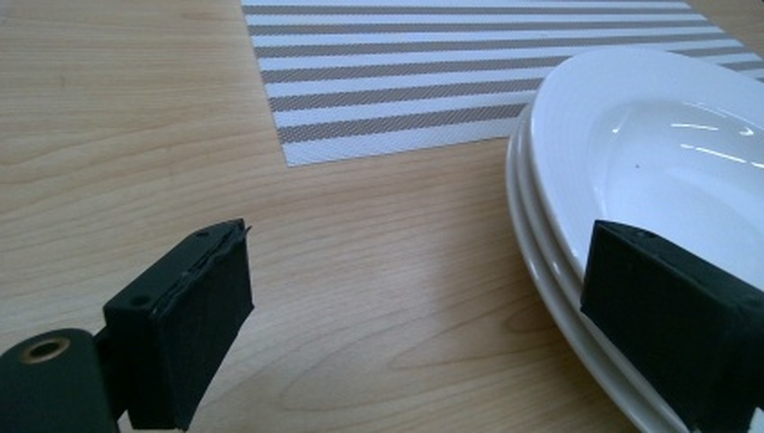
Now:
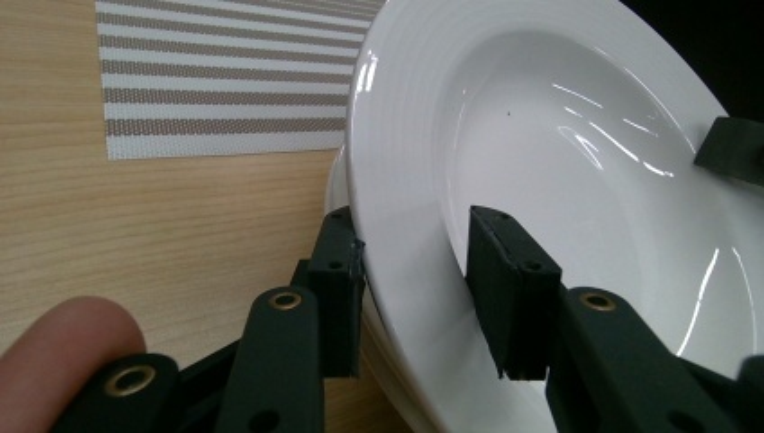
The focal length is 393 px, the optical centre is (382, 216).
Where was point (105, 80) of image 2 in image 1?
[270, 90]
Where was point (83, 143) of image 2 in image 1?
[265, 152]
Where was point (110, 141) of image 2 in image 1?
[286, 148]
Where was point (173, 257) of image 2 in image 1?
[359, 256]
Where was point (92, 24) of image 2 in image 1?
[246, 38]
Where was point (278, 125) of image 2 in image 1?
[422, 120]
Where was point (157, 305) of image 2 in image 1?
[356, 302]
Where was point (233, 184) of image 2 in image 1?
[395, 183]
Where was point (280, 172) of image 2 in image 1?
[433, 168]
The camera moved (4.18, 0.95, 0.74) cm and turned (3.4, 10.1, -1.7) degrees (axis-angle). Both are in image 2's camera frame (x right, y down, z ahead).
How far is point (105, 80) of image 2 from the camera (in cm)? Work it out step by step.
Same point in image 1: (270, 90)
Lens distortion: small
With the camera's turn undone = (270, 90) rotated by (-3.4, -10.1, 1.7) degrees = (197, 103)
Parallax in x = 197 − 105 = 92 px
Pixels from centre = 197 − 382 = -185 px
Depth = (focal length × move right − pixels from centre × move ahead) / parallax = (393 × 4.18 − (-185) × 0.74) / 92 = (1642.74 − (-136.9)) / 92 = 1779.64 / 92 = 19.3 cm
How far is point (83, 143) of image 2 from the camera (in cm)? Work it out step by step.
Same point in image 1: (265, 152)
Lens distortion: small
With the camera's turn undone = (265, 152) rotated by (-3.4, -10.1, 1.7) degrees = (188, 167)
Parallax in x = 188 − 83 = 105 px
Pixels from centre = 188 − 382 = -194 px
Depth = (focal length × move right − pixels from centre × move ahead) / parallax = (393 × 4.18 − (-194) × 0.74) / 105 = (1642.74 − (-143.56)) / 105 = 1786.3 / 105 = 17.0 cm
